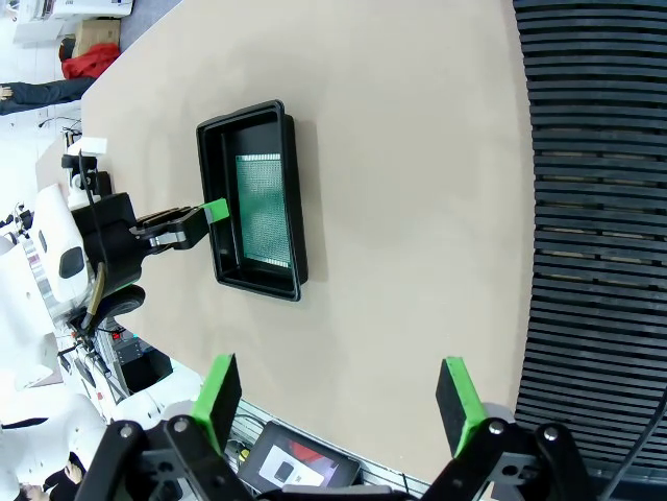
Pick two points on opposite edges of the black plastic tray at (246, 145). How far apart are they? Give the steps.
True size ~ 19.0 cm
Opposite edges: (243, 109), (261, 294)
Apparent size = sqrt((261 - 243)**2 + (294 - 109)**2) = 186 px
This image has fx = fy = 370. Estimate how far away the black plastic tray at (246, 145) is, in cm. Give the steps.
Depth = focal length * true size / apparent size = 370 * 19.0 / 186 = 37.8 cm
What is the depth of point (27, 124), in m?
2.278
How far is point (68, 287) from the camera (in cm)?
24.7
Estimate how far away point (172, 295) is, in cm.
59.6
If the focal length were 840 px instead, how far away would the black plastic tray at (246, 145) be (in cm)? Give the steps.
Depth = focal length * true size / apparent size = 840 * 19.0 / 186 = 85.8 cm
